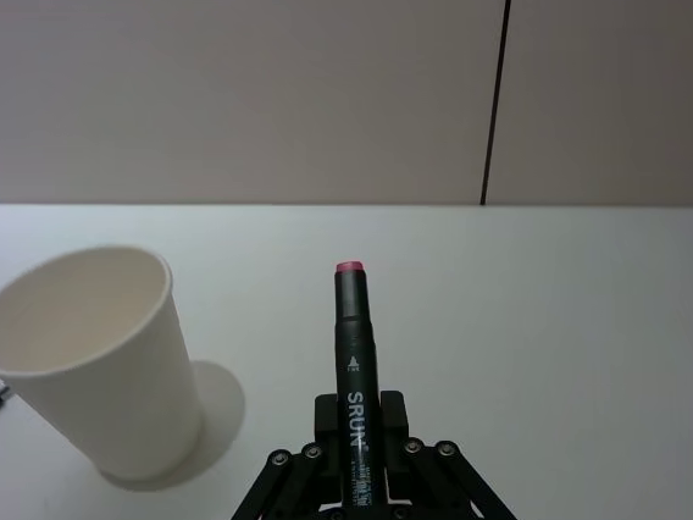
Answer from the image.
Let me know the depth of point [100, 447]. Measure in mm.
238
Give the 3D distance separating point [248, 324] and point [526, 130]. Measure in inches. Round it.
12
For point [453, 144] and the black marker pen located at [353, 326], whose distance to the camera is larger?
point [453, 144]
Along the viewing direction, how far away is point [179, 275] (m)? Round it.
0.38
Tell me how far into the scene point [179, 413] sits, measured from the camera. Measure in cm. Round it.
26
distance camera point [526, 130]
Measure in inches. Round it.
17
